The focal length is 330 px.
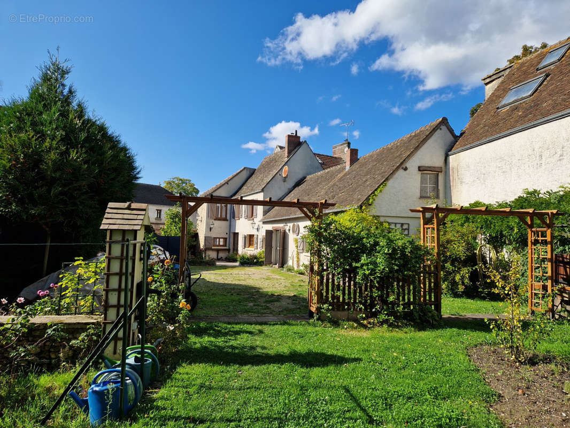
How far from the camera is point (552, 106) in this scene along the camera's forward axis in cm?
1113

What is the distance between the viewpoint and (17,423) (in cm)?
329

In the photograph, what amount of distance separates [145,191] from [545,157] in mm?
37400

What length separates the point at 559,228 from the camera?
9156 millimetres

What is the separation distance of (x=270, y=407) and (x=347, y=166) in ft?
56.6

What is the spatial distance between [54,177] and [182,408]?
8.45 metres

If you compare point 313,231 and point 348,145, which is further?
point 348,145

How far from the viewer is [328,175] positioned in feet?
68.8

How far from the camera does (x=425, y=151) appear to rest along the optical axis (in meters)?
14.7

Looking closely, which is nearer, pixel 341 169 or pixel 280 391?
pixel 280 391

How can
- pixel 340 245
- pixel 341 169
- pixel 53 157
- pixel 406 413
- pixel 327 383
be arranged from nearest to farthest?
1. pixel 406 413
2. pixel 327 383
3. pixel 340 245
4. pixel 53 157
5. pixel 341 169

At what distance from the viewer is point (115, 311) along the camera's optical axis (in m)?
4.76

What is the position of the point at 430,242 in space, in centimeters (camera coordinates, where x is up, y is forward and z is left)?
(-77, 916, -398)

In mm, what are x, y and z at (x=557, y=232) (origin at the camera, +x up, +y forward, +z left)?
(-506, 9164, -7483)

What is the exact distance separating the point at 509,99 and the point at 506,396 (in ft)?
46.1

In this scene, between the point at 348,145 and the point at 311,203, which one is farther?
the point at 348,145

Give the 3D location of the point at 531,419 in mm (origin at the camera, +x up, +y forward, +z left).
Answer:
(-2211, 3596, -2648)

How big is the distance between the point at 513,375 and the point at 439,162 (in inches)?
467

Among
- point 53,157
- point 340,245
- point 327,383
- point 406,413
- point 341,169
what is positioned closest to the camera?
point 406,413

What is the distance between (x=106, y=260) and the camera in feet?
15.9

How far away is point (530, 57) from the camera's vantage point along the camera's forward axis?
1517cm

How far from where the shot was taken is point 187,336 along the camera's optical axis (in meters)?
5.91

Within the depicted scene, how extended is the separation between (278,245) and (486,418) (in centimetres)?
1758
